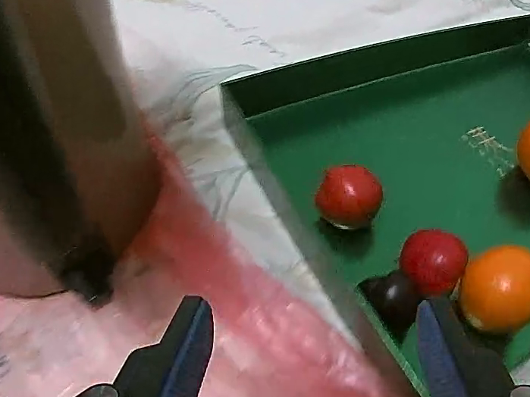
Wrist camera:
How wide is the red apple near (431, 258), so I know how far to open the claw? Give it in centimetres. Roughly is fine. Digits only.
3
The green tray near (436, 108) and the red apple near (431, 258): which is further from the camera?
green tray
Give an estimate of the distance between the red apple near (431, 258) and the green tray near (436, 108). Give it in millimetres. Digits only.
147
